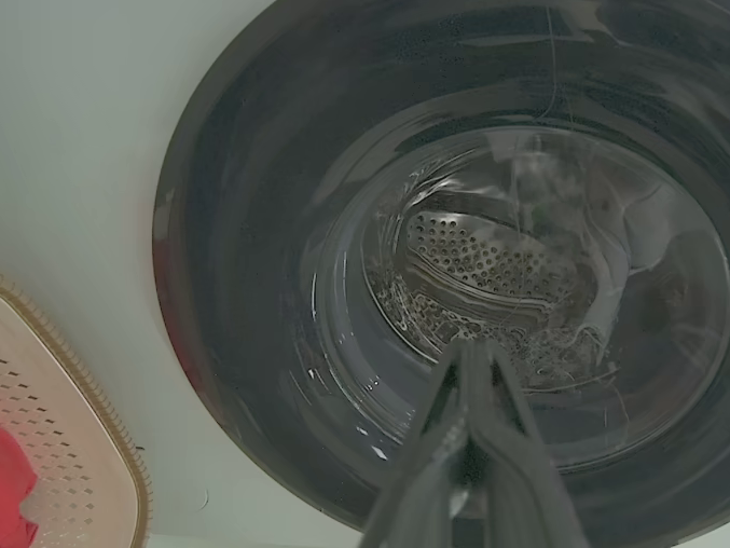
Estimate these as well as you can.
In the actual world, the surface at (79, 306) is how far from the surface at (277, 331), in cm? 16.1 cm.
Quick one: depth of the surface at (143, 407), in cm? 48.4 cm.
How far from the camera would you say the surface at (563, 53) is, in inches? 10.5 in.
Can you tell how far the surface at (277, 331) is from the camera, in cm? 40.1 cm.
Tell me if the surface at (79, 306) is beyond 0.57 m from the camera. No.
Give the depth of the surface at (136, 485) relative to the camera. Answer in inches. 19.0 in.
